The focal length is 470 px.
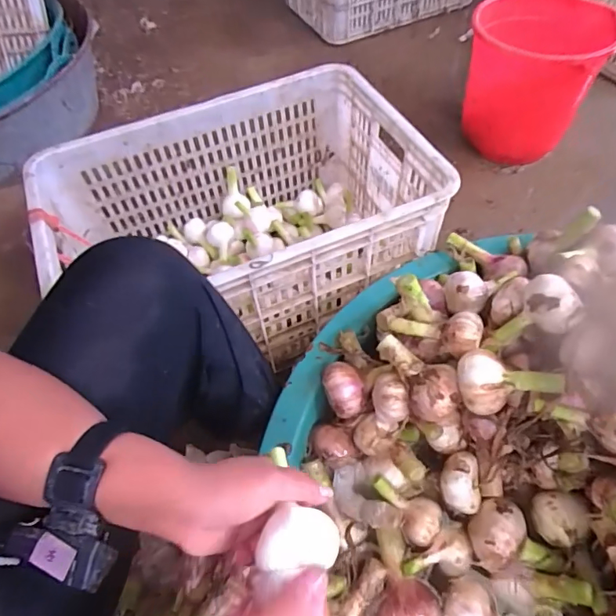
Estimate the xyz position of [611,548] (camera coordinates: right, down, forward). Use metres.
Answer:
(0.265, 0.210, 0.409)

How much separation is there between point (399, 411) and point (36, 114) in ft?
3.249

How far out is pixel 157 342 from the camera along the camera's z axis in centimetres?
40.3

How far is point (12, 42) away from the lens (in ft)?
3.264

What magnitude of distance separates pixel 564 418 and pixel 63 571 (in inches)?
16.15

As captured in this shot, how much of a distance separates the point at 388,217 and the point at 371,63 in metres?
1.135

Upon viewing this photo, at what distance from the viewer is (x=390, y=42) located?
1.427m

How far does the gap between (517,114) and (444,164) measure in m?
0.462

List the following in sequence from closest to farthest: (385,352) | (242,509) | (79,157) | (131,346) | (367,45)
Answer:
(242,509) < (131,346) < (385,352) < (79,157) < (367,45)

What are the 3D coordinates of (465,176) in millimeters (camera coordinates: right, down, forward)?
(359, -299, 1047)

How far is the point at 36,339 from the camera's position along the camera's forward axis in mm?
382

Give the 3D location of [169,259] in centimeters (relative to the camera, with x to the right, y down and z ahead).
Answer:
(-12.7, -4.5, 42.8)

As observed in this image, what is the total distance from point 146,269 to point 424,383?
283mm

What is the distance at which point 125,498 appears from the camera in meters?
0.330

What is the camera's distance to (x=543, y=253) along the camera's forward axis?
59.1cm

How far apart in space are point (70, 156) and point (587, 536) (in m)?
0.816

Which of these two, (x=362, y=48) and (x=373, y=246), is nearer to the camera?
(x=373, y=246)

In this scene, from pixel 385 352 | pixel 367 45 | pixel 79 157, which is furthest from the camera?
pixel 367 45

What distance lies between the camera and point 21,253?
3.307ft

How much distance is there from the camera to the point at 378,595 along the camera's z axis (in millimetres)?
454

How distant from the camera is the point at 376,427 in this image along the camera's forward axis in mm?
503

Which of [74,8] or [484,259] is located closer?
[484,259]
